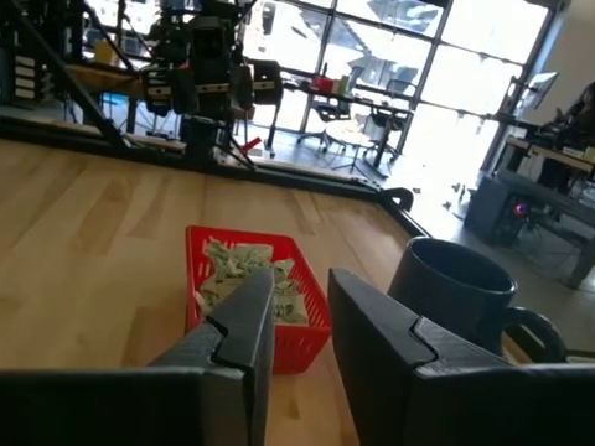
Estimate the camera's range to the surface at <413, 161>. Measure in m. Roughly is fine. Format: JSON
=> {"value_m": 5.0}
Find the depth of the surface at <284, 140>. Measure in m. Roughly is fine. Format: JSON
=> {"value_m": 4.7}
Estimate the real-world distance between the surface at <284, 140> and the surface at <46, 104>. Measure in m. Roughly is fine. Format: JSON
=> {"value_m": 3.2}
For this image, determine the depth of the surface at <46, 104>. Measure in m. Roughly is fine. Format: JSON
=> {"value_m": 1.7}
Calculate the distance from the surface at <275, 144> to the surface at <358, 348>. Measure in m. Roughly is fine. Format: JSON
=> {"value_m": 4.5}
